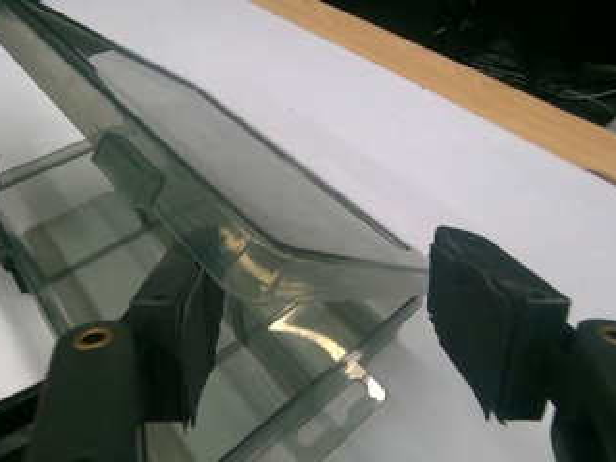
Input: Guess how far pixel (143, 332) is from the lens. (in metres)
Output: 0.066 metres
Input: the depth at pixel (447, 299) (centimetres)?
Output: 8.7 centimetres
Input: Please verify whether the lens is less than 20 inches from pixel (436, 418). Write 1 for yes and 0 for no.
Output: 1
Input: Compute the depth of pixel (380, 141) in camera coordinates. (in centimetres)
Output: 31.8 centimetres
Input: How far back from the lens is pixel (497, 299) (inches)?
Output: 2.8 inches
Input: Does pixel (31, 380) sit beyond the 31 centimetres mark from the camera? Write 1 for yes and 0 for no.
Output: 0
